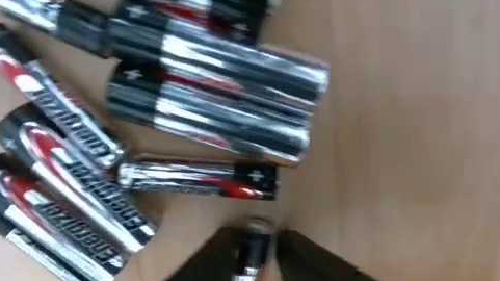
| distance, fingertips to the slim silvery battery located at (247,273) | 14 millimetres |
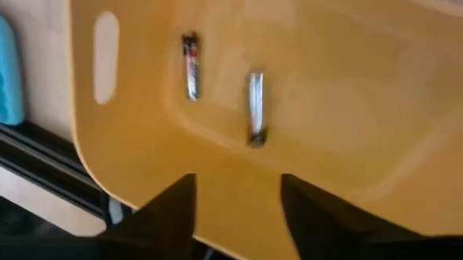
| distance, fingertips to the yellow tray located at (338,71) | 97 millimetres |
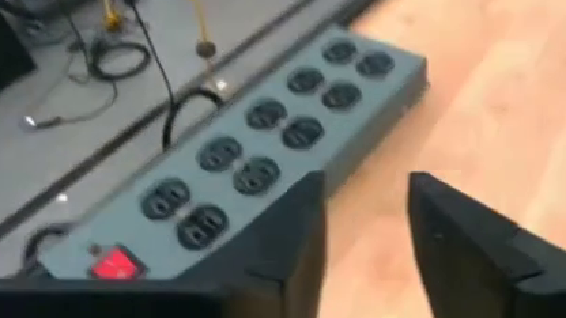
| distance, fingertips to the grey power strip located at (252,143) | 240 millimetres |
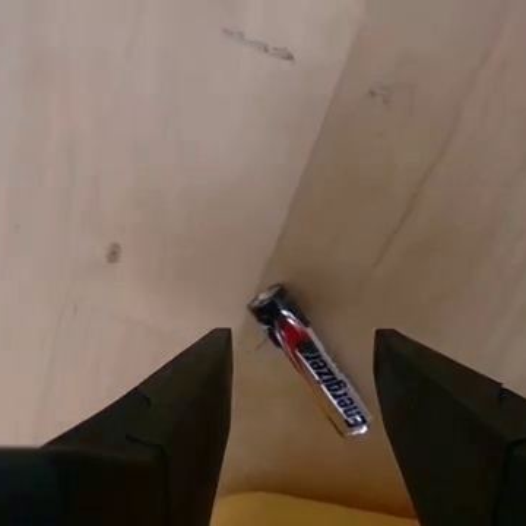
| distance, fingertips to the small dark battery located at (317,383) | 15 millimetres |
